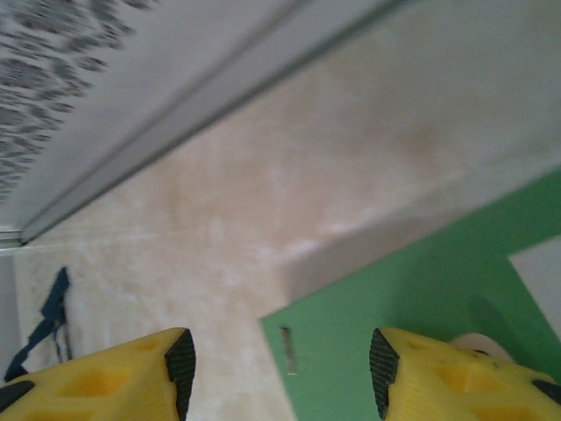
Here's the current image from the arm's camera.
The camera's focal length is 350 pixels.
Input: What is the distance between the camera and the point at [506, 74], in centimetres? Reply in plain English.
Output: From the viewpoint of this photo, the point at [506, 74] is 9.2 centimetres away.
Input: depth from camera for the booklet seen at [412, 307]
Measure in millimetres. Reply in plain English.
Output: From the lens, the booklet seen at [412, 307] is about 97 millimetres away.
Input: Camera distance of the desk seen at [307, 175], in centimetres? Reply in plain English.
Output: The desk seen at [307, 175] has a depth from the camera of 13.9 centimetres.
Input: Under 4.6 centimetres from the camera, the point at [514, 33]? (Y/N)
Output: N
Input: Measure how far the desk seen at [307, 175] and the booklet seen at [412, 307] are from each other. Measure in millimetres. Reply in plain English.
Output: A straight line from the desk seen at [307, 175] to the booklet seen at [412, 307] would be 65 millimetres long.
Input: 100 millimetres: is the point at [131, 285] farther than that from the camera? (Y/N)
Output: Y
